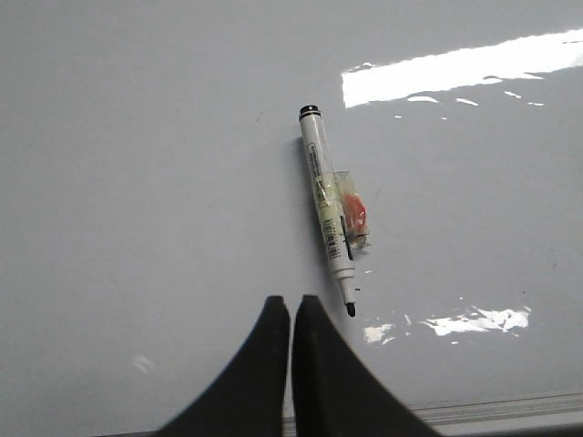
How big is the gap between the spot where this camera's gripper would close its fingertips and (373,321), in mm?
171

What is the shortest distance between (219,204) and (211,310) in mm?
70

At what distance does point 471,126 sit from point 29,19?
0.36 metres

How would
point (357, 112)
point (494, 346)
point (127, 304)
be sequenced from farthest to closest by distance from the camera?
point (357, 112) > point (127, 304) > point (494, 346)

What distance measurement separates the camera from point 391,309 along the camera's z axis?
0.904 feet

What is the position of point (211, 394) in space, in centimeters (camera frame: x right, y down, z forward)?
(-1.3, 3.0, 7.1)

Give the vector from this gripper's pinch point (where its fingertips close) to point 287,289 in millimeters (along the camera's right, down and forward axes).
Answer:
(-3, 24, 168)

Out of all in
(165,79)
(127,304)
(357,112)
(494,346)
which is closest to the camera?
(494,346)

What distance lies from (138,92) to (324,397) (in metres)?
0.31

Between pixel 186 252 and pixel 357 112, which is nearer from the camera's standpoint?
pixel 186 252

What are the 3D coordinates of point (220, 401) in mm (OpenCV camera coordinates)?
(-11, 31, 68)

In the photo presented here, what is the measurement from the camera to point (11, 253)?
0.31 metres

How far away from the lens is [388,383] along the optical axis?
10.38 inches

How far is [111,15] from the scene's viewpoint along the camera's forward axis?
366 millimetres

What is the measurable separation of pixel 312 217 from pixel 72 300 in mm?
165

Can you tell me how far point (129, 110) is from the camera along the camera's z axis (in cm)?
33.5

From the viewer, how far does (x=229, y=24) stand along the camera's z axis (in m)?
0.35

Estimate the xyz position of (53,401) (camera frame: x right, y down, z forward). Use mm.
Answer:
(-145, 122, 275)

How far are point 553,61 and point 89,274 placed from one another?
0.35 meters

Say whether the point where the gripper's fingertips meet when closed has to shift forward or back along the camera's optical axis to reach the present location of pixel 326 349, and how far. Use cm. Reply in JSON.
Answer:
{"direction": "back", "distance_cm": 3.0}

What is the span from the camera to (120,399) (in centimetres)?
27.2

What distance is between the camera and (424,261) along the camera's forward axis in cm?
28.2

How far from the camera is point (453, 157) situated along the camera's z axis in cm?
30.1

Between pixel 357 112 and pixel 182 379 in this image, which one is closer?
pixel 182 379

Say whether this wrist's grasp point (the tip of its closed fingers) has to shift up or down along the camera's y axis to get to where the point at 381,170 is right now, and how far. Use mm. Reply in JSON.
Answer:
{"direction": "up", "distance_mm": 53}

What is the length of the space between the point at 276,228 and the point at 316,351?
0.697ft
